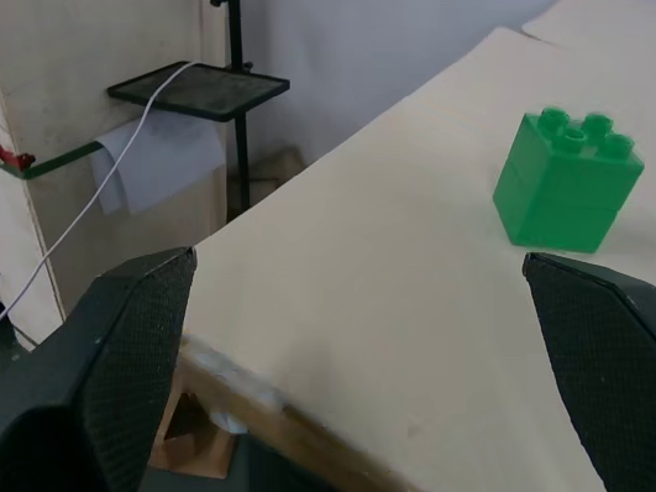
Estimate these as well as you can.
**Question:** Estimate the real-world distance between the spot at (201, 177) and the spot at (515, 467). No need to be exact.
**Answer:** About 85 cm

**Question:** Estimate the real-world distance between the spot at (288, 322) and the spot at (362, 469). No need to be exact.
**Answer:** About 5 cm

**Question:** Estimate the real-world distance between the spot at (62, 146) and the spot at (90, 176). No need to be exact.
**Answer:** About 7 cm

**Question:** Which object, the spot at (547, 195) or the spot at (201, 177), has more distance to the camera?
**Answer:** The spot at (201, 177)

